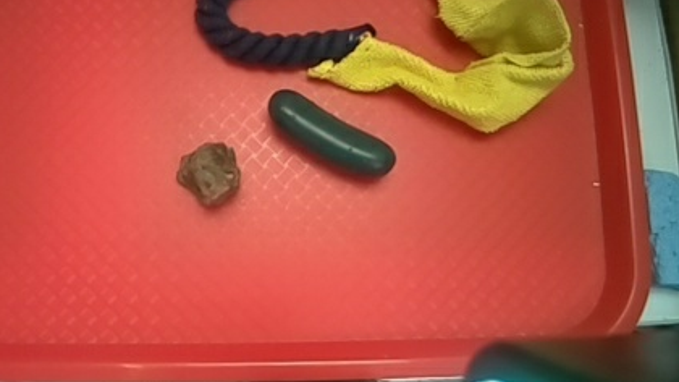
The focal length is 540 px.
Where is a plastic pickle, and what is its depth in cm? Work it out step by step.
Pixel: (330, 135)
Endpoints: (268, 103), (389, 171)
Apparent size = sqrt((389 - 268)^2 + (171 - 103)^2) = 139 px
True size ≈ 7.1 cm
Distance from the camera = focal length * true size / apparent size = 540 * 7.1 / 139 = 27.6 cm
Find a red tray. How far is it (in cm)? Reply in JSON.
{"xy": [21, 308], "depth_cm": 28.7}
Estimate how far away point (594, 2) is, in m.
0.298
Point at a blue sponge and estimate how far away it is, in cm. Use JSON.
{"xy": [671, 233], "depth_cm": 29.4}
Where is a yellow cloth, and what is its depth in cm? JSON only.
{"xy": [489, 96], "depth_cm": 26.7}
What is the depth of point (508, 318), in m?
0.288
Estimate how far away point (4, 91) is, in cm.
29.6
